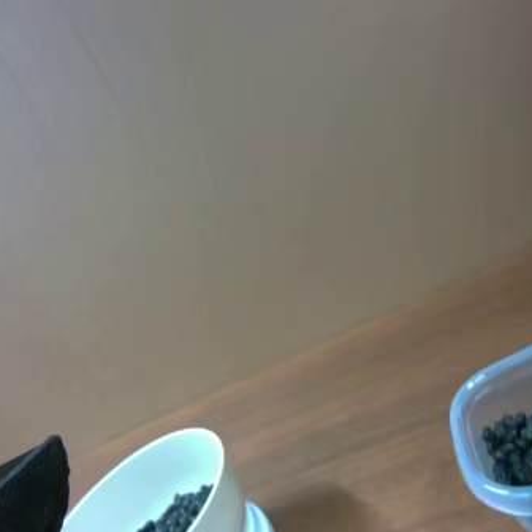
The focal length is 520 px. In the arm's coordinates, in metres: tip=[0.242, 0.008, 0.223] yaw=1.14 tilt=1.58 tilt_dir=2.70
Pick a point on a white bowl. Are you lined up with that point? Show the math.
White bowl: pixel (181, 464)
Where the gripper would land, going straight down: below the image
Error right in the image ≈ -0.237 m
Error up in the image ≈ 0.278 m
Image right, in the arm's axes = (cos(yaw), sin(yaw)) = (cos(1.14), sin(1.14)) = (0.418, 0.909)
Image up, in the arm's axes = (-sin(yaw), cos(yaw)) = (-0.909, 0.418)
Move = error right × image right + error up × image up = -0.237 × (0.418, 0.909) + 0.278 × (-0.909, 0.418) = (-0.352, -0.099) m
Goal = tip + move = (0.242, 0.008) + (-0.352, -0.099) = (-0.110, -0.091) m
Length of the move = √((-0.352)² + (-0.099)²) = 0.366 m
Lined up (within 0.02 m)? 0.366 ≥ 0.02, so no
